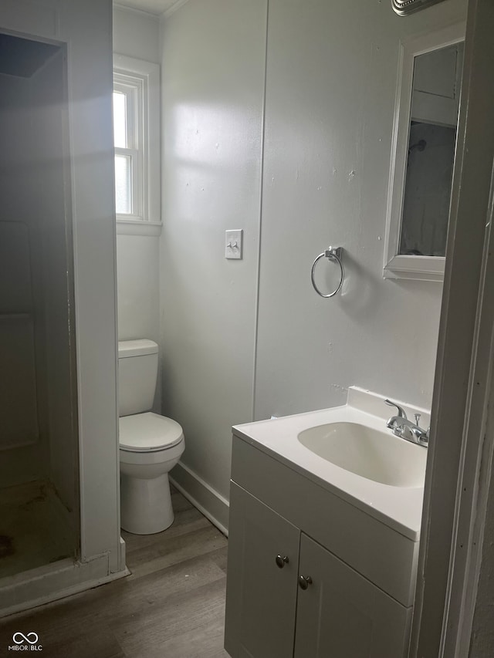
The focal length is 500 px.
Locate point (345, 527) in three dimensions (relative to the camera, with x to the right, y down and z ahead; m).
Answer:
(0.22, 0.44, 1.12)

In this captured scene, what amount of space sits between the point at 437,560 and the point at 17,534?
2261mm

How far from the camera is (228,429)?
2.45 meters

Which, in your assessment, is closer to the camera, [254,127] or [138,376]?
[254,127]

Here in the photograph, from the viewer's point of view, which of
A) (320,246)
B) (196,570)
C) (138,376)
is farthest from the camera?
(138,376)

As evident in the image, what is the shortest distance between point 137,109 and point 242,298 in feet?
4.51

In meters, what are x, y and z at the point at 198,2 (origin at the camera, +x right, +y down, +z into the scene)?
(-0.24, -1.59, 2.45)

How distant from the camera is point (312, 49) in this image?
70.1 inches

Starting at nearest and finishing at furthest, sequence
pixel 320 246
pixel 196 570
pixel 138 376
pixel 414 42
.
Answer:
1. pixel 414 42
2. pixel 320 246
3. pixel 196 570
4. pixel 138 376

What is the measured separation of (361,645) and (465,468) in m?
0.78

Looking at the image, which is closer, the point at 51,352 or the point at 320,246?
the point at 320,246

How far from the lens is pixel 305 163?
1.85m

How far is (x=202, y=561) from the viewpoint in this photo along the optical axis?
7.38 ft

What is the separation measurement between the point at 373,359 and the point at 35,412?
6.70 ft

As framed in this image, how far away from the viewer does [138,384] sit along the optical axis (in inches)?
109

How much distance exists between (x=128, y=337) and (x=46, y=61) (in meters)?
1.46

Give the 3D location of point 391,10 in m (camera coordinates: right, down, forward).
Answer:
(0.43, -0.94, 1.48)

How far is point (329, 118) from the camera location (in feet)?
5.66

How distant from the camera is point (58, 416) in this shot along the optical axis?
8.19 feet

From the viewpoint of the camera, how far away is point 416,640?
0.63 m

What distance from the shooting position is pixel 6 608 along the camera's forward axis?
190 cm

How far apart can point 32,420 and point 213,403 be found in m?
1.08

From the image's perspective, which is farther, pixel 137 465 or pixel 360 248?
pixel 137 465
